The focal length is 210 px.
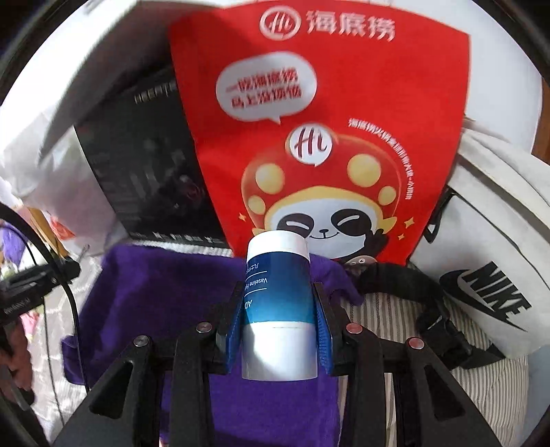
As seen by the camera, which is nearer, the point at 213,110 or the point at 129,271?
the point at 213,110

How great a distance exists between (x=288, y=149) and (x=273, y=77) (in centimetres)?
5.8

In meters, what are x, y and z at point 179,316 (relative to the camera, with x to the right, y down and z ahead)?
(-0.117, 0.097, 0.217)

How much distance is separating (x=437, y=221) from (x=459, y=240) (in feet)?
0.108

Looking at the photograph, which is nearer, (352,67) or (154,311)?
(352,67)

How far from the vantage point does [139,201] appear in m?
0.247

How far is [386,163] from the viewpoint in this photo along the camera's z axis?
14.6cm

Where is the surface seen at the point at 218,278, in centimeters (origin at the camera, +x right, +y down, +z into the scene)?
(-7.1, 5.2, 23.6)

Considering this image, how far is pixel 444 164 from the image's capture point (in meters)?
0.132

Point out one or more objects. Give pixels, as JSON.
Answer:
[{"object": "white Nike bag", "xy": [492, 274]}]

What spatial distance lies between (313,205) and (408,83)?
0.133 m

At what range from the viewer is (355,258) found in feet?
0.747

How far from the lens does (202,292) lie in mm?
237

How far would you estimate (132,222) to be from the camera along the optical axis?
0.283 m

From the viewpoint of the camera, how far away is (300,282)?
101mm

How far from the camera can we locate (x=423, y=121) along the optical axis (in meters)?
0.115

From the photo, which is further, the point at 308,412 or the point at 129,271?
the point at 129,271

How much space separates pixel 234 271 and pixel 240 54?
208 mm
